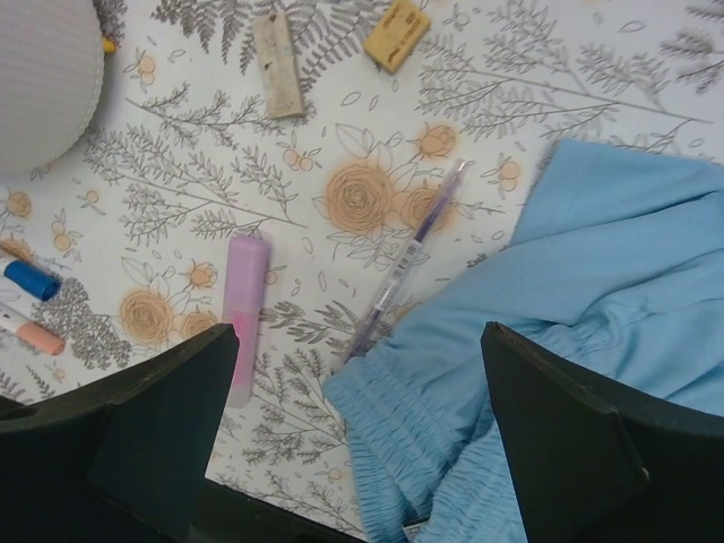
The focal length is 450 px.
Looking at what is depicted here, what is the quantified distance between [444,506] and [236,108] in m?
0.272

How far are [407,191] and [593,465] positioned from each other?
0.671 ft

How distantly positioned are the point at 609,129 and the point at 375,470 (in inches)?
9.74

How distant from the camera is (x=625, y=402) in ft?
0.265

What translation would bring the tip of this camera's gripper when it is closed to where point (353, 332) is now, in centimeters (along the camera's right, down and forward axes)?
(-0.4, 1.7, 14.0)

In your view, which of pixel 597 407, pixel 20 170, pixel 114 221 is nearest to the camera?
pixel 597 407

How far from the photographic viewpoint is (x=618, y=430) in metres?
0.070

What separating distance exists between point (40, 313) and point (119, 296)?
68mm

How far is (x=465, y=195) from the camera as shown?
0.259 m

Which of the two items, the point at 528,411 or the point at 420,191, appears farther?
the point at 420,191

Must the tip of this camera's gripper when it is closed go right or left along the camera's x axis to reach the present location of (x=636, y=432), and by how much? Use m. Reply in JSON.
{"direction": "right", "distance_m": 0.042}

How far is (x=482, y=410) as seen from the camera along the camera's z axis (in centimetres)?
27.0

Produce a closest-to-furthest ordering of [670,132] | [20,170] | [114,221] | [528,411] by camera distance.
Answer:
[528,411], [670,132], [20,170], [114,221]

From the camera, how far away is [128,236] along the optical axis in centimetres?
29.7

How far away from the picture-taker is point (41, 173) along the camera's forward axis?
0.971 ft

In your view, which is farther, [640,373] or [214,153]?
[214,153]

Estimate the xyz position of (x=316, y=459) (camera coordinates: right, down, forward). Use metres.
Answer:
(-0.033, 0.130, 0.315)

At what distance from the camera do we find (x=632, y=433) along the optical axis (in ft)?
0.217

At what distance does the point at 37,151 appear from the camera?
0.245 meters

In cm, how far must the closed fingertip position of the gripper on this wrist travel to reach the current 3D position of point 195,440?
6.0

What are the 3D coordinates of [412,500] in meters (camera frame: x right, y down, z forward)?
(0.032, 0.144, 0.284)

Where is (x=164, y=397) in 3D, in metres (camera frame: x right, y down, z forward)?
(-0.043, 0.026, 0.096)

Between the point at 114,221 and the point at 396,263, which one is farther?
the point at 114,221

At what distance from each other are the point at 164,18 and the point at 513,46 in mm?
203

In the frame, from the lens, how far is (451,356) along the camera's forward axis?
0.820ft

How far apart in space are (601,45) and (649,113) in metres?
0.045

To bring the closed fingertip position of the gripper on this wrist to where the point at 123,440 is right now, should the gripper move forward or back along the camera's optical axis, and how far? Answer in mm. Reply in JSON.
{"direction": "back", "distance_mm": 69}
